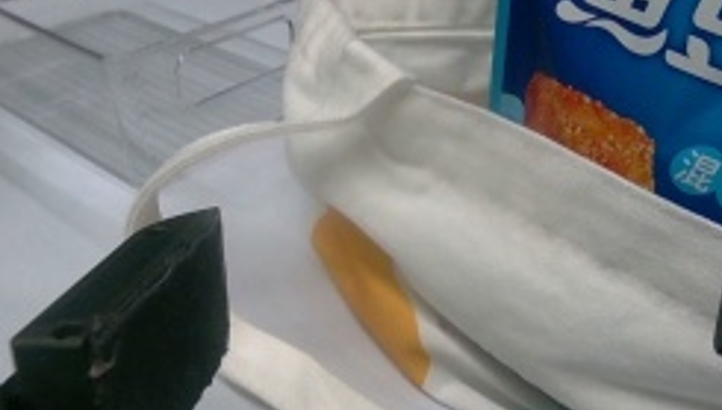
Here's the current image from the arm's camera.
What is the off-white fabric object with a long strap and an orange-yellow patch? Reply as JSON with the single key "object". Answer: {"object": "tote bag"}
I'd like the distance from the camera to the surface at (643, 92). In millimeters, please. A rough figure will do. Answer: 200
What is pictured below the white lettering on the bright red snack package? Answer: The package is blue, not red, and it pictures a browned piece of food sprinkled with pale specks.
Identify whichever of the surface at (22, 89) and the bag seen at (552, 293) lies farther from the camera. Answer: surface at (22, 89)
depth from camera for the surface at (72, 370)
In millimeters, please. A rough figure will do. Answer: 63
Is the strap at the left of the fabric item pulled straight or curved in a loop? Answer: The strap is curved in a loop.
How far does the surface at (319, 57) lie from the point of view of this shot? In millimeters, please. A rough figure will do. Answer: 254
